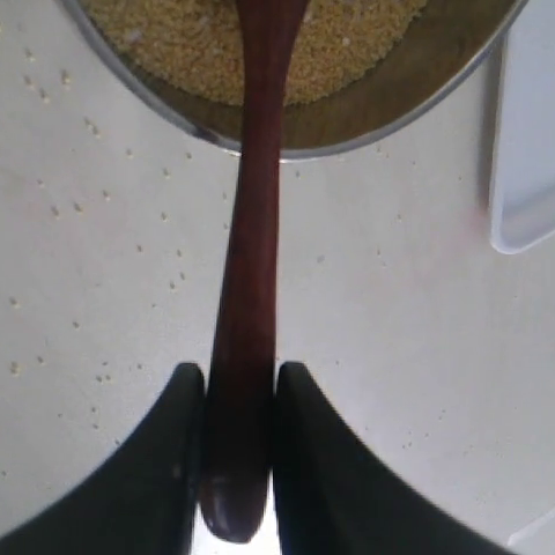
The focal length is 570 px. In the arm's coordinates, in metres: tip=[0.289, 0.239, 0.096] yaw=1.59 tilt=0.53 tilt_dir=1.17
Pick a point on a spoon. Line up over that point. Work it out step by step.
Spoon: at (236, 463)
Spot straight below the gripper: (94, 196)
Error right in the picture ≈ -0.009 m (measured parallel to the ground, though from here the point appears right of the landing spot)
Error up in the picture ≈ 0.005 m (measured parallel to the ground, though from here the point appears below the landing spot)
Picture right, in the arm's axes = (cos(yaw), sin(yaw)) = (cos(1.59), sin(1.59)) = (-0.019, 1.000)
Picture up, in the arm's axes = (-sin(yaw), cos(yaw)) = (-1.000, -0.019)
Move = error right × picture right + error up × picture up = -0.009 × (-0.019, 1.000) + 0.005 × (-1.000, -0.019) = (-0.005, -0.009) m
New position = tip + move = (0.289, 0.239) + (-0.005, -0.009) = (0.284, 0.230) m
Distance to move = √((-0.005)² + (-0.009)²) = 0.010 m
Lined up already (within 0.02 m)? 0.010 < 0.02, so yes
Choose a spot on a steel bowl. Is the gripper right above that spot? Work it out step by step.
Steel bowl: at (454, 34)
Spot straight below the gripper: (94, 196)
Error right in the picture ≈ 0.093 m
Error up in the picture ≈ 0.059 m
Picture right, in the arm's axes = (cos(yaw), sin(yaw)) = (cos(1.59), sin(1.59)) = (-0.019, 1.000)
Picture up, in the arm's axes = (-sin(yaw), cos(yaw)) = (-1.000, -0.019)
Move = error right × picture right + error up × picture up = 0.093 × (-0.019, 1.000) + 0.059 × (-1.000, -0.019) = (-0.061, 0.092) m
New position = tip + move = (0.289, 0.239) + (-0.061, 0.092) = (0.228, 0.331) m
Distance to move = √((-0.061)² + 0.092²) = 0.110 m
Lined up (within 0.02 m)? 0.110 ≥ 0.02, so no
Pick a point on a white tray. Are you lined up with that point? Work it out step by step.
White tray: at (554, 147)
Spot straight below the gripper: (94, 196)
Error right in the picture ≈ 0.248 m
Error up in the picture ≈ -0.021 m (measured parallel to the ground, though from here the point appears above the landing spot)
Picture right, in the arm's axes = (cos(yaw), sin(yaw)) = (cos(1.59), sin(1.59)) = (-0.019, 1.000)
Picture up, in the arm's axes = (-sin(yaw), cos(yaw)) = (-1.000, -0.019)
Move = error right × picture right + error up × picture up = 0.248 × (-0.019, 1.000) + (-0.021) × (-1.000, -0.019) = (0.016, 0.248) m
New position = tip + move = (0.289, 0.239) + (0.016, 0.248) = (0.305, 0.487) m
Distance to move = √(0.016² + 0.248²) = 0.249 m
Lined up (within 0.02 m)? 0.249 ≥ 0.02, so no
